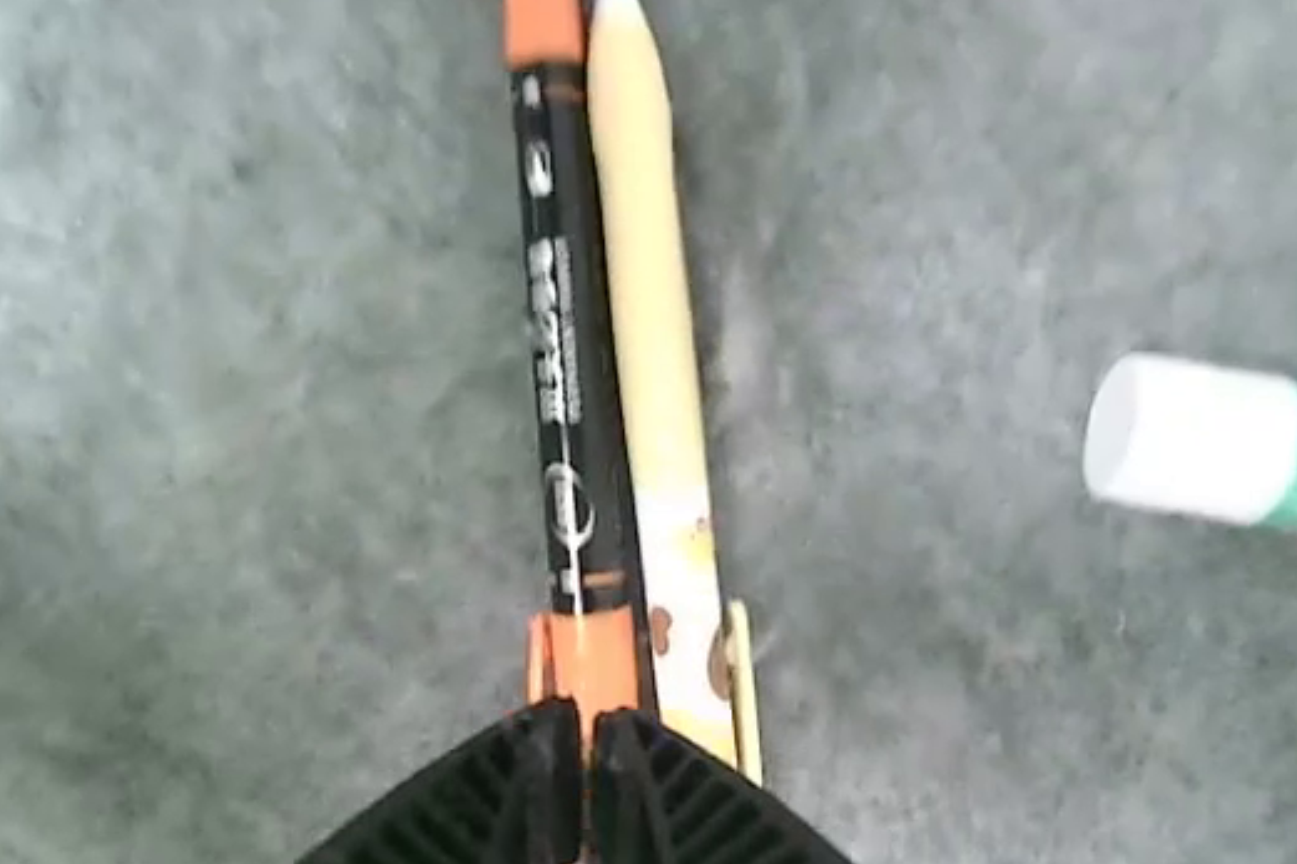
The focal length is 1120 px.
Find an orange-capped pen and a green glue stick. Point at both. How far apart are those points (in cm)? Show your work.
Orange-capped pen: pixel (583, 638), depth ≈ 15.7 cm
Green glue stick: pixel (1196, 439), depth ≈ 14.8 cm
Difference across the image ≈ 8.6 cm
Depth difference = 15.7 - 14.8 = 0.9 cm
Straight-line distance = √(difference across the image² + depth difference²) = √(8.6² + 0.9²) = 8.6 cm
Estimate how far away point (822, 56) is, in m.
0.159
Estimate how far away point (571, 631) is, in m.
0.157
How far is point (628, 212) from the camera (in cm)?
15.4
